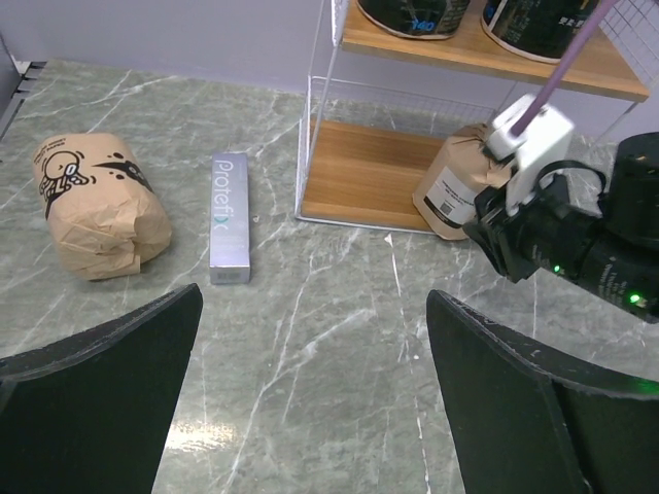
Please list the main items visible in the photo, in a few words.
Brown paper packages, narrow box, shelving unit, dark containers, robotic grippers
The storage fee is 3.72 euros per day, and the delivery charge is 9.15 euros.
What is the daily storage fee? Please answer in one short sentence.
The storage fee is 3.72 euros per day.
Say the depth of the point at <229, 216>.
46.3 cm
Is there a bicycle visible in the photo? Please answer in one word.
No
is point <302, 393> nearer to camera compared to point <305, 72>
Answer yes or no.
yes
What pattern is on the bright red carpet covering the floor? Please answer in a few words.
The floor is grey and marble-patterned, not red carpet.
